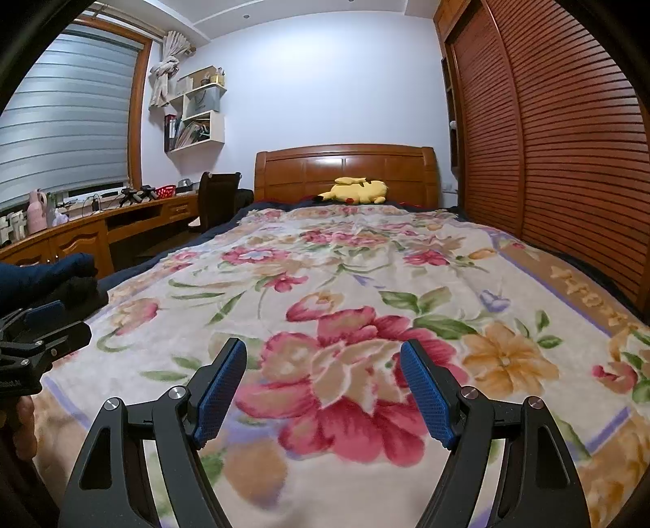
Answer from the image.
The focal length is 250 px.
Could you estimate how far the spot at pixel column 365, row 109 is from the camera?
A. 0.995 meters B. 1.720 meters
B.

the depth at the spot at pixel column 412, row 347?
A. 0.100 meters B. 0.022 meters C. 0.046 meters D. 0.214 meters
A.

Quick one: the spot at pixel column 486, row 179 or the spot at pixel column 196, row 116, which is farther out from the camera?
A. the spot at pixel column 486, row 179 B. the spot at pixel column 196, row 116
B.

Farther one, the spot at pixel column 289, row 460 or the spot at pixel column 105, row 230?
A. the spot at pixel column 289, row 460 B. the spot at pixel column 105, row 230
B.

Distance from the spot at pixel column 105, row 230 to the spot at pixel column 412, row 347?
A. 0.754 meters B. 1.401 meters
B.

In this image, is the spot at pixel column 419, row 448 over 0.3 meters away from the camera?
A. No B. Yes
A.

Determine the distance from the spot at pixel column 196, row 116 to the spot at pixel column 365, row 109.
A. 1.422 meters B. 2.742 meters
A.

